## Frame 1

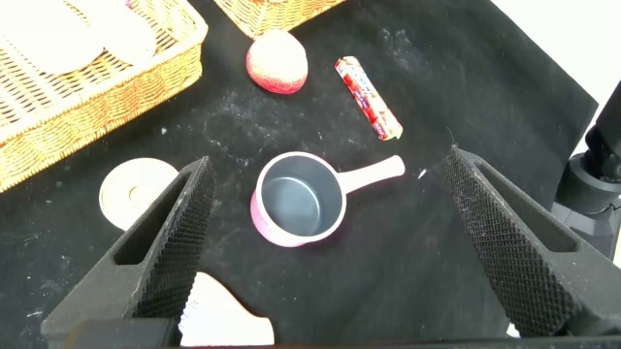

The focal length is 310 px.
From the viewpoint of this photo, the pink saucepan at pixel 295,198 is 347 mm away.
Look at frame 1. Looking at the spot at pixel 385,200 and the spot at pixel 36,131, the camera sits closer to the spot at pixel 36,131.
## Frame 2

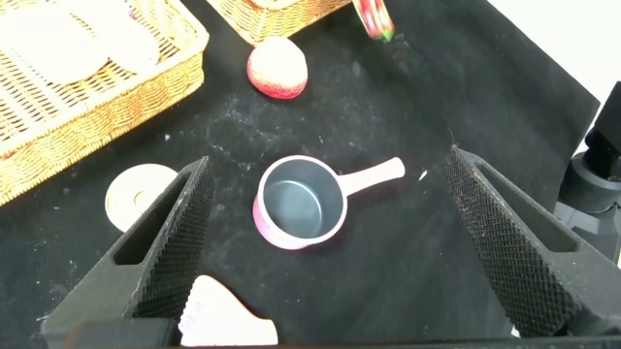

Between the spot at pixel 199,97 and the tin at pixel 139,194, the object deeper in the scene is the spot at pixel 199,97.
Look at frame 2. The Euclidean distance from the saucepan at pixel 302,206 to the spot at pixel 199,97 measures 174 mm.
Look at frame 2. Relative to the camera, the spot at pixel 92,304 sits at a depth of 66 mm.
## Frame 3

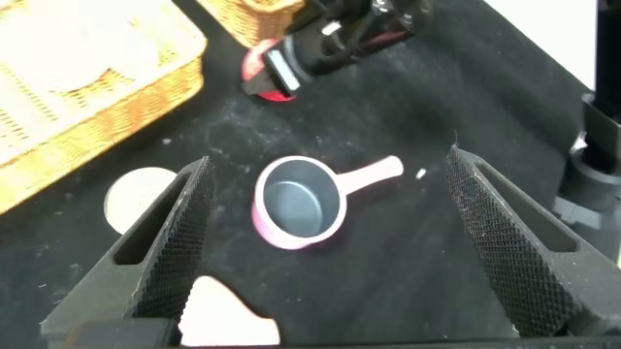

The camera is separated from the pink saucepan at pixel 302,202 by 357 mm.
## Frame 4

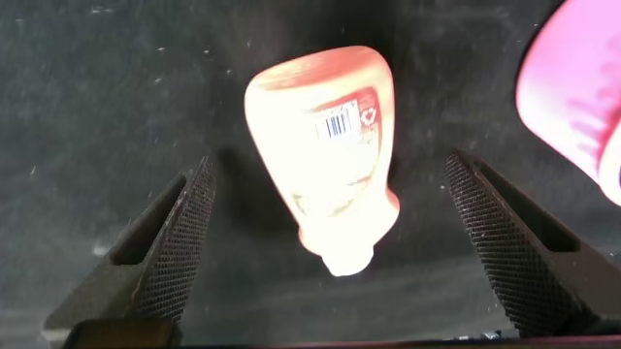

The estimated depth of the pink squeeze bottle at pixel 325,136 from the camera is 110 mm.
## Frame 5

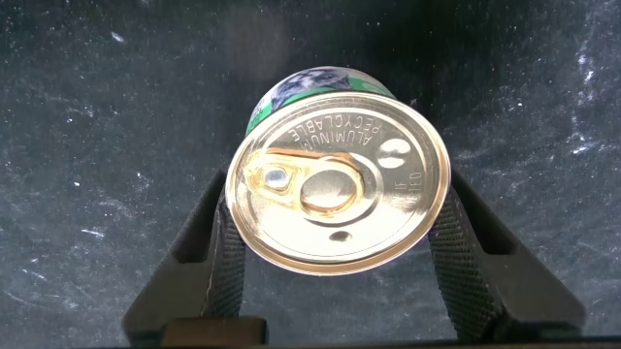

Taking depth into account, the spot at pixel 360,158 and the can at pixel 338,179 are 9 mm apart.
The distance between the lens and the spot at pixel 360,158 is 92 mm.
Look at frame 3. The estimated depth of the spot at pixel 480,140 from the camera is 488 mm.
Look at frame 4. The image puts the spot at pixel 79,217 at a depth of 151 mm.
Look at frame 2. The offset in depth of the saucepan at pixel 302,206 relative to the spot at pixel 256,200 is 49 mm.
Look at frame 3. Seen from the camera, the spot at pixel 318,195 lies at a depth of 354 mm.
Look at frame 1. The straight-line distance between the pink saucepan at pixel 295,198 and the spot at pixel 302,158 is 54 mm.
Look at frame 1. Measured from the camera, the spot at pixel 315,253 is 331 mm away.
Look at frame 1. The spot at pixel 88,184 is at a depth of 285 mm.
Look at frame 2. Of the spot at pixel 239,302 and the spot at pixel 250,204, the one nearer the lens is the spot at pixel 239,302.
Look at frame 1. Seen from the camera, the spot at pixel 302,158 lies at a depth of 314 mm.
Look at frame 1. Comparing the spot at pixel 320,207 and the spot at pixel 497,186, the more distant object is the spot at pixel 320,207.
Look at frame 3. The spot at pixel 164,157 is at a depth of 332 mm.
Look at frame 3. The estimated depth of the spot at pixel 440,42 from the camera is 560 mm.
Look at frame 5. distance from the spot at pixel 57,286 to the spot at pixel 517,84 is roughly 226 mm
